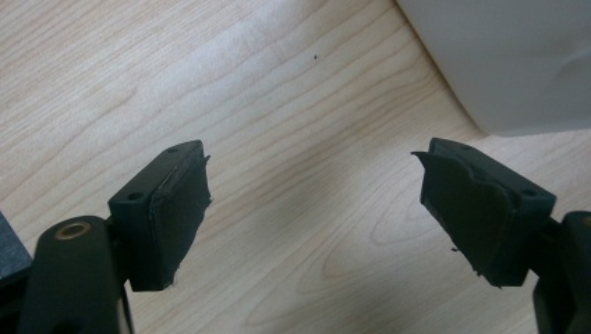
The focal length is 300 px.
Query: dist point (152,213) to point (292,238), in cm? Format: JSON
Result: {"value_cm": 9.1}
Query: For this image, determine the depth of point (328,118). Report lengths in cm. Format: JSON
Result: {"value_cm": 15.4}
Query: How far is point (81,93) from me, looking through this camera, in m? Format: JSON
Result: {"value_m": 0.151}
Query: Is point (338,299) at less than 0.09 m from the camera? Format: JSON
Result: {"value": false}
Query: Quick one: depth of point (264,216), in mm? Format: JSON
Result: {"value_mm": 152}
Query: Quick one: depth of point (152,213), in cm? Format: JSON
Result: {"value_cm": 7.1}
